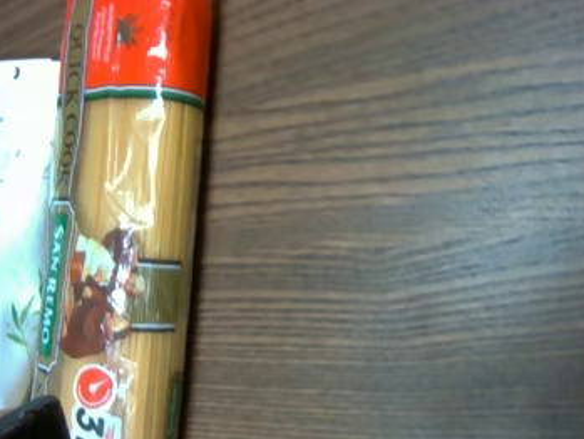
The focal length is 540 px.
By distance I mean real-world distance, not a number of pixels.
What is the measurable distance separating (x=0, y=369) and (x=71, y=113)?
13.2 cm

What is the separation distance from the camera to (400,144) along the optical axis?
0.23m

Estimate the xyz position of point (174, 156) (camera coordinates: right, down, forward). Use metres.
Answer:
(-0.052, -0.028, 0.252)

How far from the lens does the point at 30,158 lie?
0.30 m

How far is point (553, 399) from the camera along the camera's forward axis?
197mm

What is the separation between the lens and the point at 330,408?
234mm

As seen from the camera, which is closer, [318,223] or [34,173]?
[318,223]

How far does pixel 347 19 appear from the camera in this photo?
24.5cm

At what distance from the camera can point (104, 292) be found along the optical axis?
9.70 inches

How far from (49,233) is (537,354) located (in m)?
0.23

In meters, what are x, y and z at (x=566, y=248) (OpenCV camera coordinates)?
(0.105, 0.011, 0.199)

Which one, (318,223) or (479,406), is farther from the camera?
(318,223)

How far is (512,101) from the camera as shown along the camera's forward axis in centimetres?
21.2

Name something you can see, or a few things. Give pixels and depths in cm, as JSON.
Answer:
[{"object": "long red-and-yellow spaghetti packet", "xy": [126, 220], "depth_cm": 24.8}]

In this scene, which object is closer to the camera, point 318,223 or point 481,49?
point 481,49

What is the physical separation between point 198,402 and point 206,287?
0.06 metres

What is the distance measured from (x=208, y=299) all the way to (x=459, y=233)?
0.404ft

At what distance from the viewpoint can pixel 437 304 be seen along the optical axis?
0.22 metres
